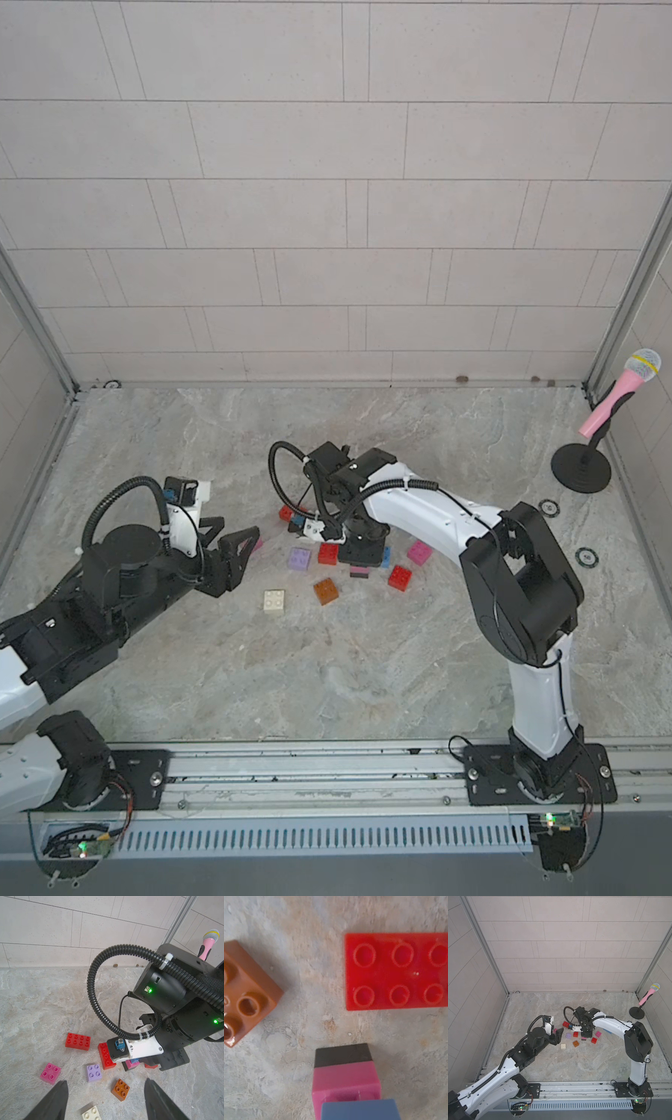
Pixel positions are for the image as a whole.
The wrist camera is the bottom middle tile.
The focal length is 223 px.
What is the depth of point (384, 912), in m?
0.109
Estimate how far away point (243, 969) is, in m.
0.094
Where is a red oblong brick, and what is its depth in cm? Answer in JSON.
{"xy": [415, 971], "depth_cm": 10.4}
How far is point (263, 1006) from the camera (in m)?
0.101
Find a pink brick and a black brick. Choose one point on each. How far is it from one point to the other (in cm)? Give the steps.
Pink brick: pixel (346, 1079), depth: about 10.9 cm
Black brick: pixel (343, 1055), depth: about 12.6 cm
Offset across the image: about 1.0 cm
Depth offset = 12.6 - 10.9 = 1.7 cm
Distance = sqrt(offset across the image^2 + depth offset^2) = sqrt(1.0^2 + 1.7^2) = 2.0 cm
